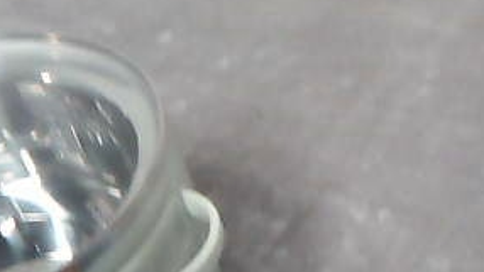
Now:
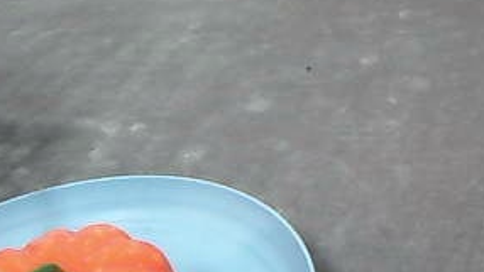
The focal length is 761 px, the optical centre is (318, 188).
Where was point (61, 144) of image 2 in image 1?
[314, 224]
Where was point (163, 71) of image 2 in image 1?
[404, 137]
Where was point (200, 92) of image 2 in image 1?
[442, 174]
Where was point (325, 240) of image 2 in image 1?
out of view
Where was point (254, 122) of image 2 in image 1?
out of view
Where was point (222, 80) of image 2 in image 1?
[464, 161]
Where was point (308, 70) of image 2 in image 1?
out of view
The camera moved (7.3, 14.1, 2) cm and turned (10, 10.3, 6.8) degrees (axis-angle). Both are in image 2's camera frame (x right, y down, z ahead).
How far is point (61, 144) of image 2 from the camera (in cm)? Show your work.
Match in image 1: (314, 224)
Lens distortion: small
Without the rotation = (314, 224) rotated by (-10, -10.3, -6.8) degrees = (186, 370)
Disparity in y = 370 − 144 = 226 px
Pixels from centre = 370 − 188 = 182 px
Depth = (focal length × move down − pixels from centre × move ahead) ÷ disparity = (761 × 14.1 − 182 × 2) ÷ 226 = (10730.1 − 364) ÷ 226 = 10366.1 ÷ 226 = 45.9 cm
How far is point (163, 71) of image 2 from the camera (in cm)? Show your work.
Match in image 1: (404, 137)
Lens distortion: small
Without the rotation = (404, 137) rotated by (-10, -10.3, -6.8) degrees = (268, 269)
Disparity in y = 269 − 71 = 198 px
Pixels from centre = 269 − 188 = 81 px
Depth = (focal length × move down − pixels from centre × move ahead) ÷ disparity = (761 × 14.1 − 81 × 2) ÷ 198 = (10730.1 − 162) ÷ 198 = 10568.1 ÷ 198 = 53.4 cm
